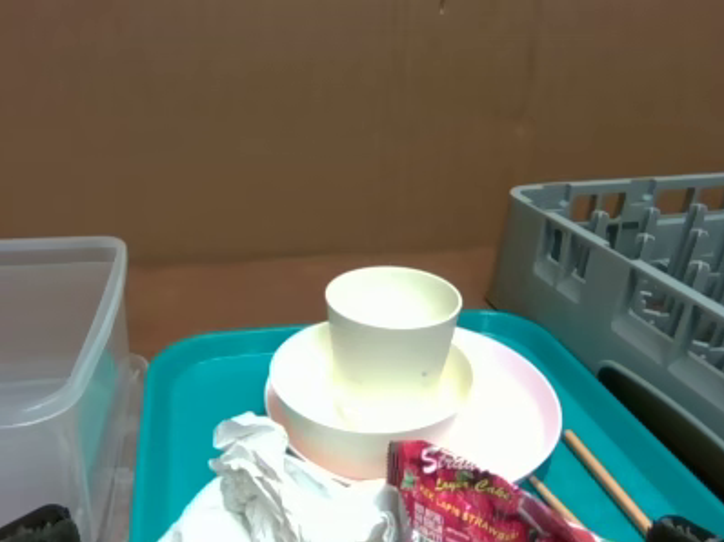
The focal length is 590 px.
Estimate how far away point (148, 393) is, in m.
0.376
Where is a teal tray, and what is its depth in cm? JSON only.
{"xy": [206, 375], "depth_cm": 41.8}
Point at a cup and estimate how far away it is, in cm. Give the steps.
Pixel: (392, 306)
Edges: (332, 348), (451, 339)
Size in pixels = sqrt((451 - 332)^2 + (348 - 339)^2) = 119 px
Actual size ≈ 6.6 cm
Distance = focal length * actual size / size in pixels = 590 * 6.6 / 119 = 32.7 cm
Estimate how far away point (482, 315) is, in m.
0.487
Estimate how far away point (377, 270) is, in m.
0.361
